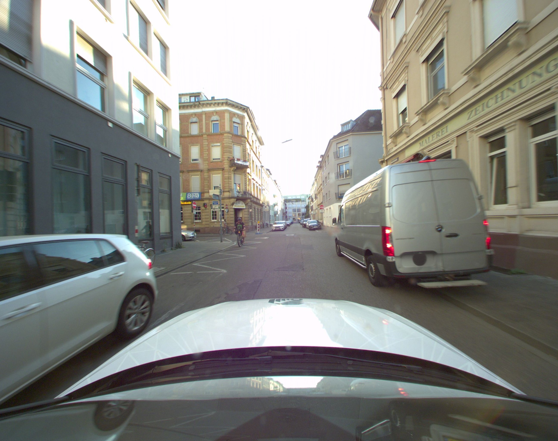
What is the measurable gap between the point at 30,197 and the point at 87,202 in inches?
57.0

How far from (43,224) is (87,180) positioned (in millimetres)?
1848

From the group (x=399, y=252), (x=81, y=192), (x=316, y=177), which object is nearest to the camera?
(x=399, y=252)

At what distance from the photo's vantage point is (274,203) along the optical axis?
6300 cm

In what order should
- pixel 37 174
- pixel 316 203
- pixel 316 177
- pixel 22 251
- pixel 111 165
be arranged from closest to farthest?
pixel 22 251, pixel 37 174, pixel 111 165, pixel 316 177, pixel 316 203

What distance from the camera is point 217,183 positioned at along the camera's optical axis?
1051 inches

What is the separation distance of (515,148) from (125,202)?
40.1ft

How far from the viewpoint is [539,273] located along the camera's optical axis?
444 cm

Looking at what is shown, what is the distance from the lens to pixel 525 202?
5.05 m

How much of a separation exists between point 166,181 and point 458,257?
12286mm

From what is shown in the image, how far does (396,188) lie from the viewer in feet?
13.5

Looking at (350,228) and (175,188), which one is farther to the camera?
(175,188)

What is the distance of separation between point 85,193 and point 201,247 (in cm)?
624

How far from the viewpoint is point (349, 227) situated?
6.31 metres

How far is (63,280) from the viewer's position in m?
2.04

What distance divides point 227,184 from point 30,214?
2170 cm

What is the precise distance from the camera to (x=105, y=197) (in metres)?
7.34

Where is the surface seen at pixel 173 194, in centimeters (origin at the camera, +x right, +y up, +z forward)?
(-590, 134, 1128)

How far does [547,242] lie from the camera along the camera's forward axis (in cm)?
442

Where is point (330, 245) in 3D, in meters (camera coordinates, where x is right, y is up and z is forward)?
(2.71, -1.48, 12.01)

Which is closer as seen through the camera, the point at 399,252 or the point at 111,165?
the point at 399,252

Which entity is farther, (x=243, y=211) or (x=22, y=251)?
(x=243, y=211)

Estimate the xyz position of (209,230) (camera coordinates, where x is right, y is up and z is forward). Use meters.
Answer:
(-9.40, -1.37, 26.56)
